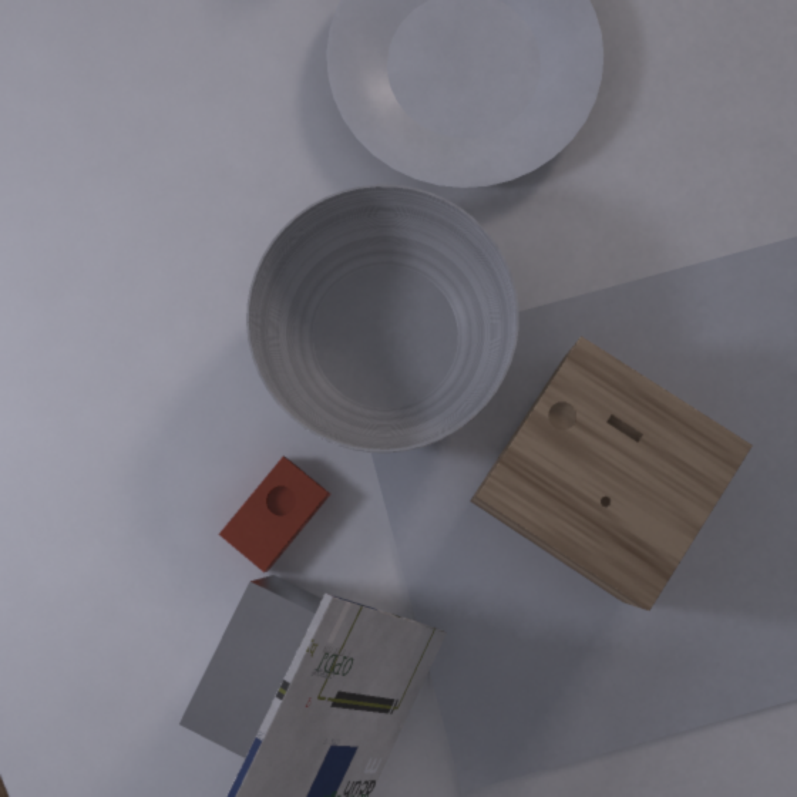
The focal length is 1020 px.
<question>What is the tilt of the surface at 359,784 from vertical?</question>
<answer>Roughly 27 degrees.</answer>
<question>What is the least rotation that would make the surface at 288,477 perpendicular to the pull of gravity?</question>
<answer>Roughly 0 degrees.</answer>
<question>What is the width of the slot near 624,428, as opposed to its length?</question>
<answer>Roughly 0.2 inches.</answer>
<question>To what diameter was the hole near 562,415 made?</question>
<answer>Roughly 0.6 inches.</answer>
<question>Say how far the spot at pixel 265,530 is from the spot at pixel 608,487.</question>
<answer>Roughly 8.3 inches.</answer>
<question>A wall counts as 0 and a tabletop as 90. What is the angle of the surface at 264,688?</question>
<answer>Roughly 90 degrees.</answer>
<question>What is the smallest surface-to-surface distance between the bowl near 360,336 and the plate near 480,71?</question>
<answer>Roughly 1.3 inches.</answer>
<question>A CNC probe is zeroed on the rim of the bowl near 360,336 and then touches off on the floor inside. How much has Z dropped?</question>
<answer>Roughly 2.4 inches.</answer>
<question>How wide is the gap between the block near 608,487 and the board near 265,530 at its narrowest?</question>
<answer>Roughly 3.5 inches.</answer>
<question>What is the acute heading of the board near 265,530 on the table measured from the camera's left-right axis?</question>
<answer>Roughly 51 degrees.</answer>
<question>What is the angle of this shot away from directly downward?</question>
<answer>Roughly 8 degrees.</answer>
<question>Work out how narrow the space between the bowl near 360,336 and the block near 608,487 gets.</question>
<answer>Roughly 0.9 inches.</answer>
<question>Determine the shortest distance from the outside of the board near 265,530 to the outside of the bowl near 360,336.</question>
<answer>Roughly 1.2 inches.</answer>
